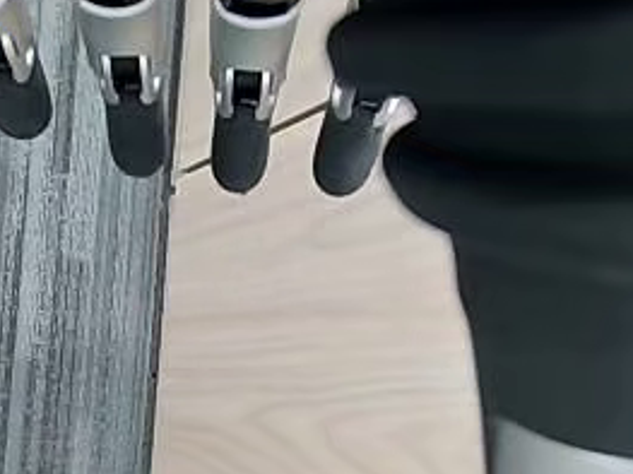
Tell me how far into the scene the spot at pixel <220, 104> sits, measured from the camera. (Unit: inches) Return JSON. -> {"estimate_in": 7.1}
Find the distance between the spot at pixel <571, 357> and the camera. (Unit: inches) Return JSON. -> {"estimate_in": 2.5}
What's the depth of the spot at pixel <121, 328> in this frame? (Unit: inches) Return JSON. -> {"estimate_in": 28.1}
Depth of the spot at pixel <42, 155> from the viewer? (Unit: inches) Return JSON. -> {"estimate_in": 27.0}
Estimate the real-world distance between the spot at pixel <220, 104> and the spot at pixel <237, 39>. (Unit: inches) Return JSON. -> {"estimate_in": 0.9}
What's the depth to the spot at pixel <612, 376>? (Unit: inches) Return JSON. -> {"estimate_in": 2.5}
